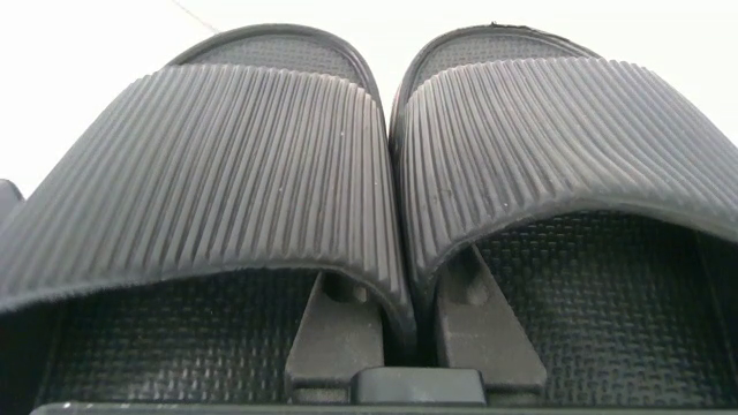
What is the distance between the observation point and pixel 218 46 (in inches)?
5.33

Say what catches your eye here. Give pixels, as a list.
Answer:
- black slippers (277,150)

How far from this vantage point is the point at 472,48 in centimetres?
14.6
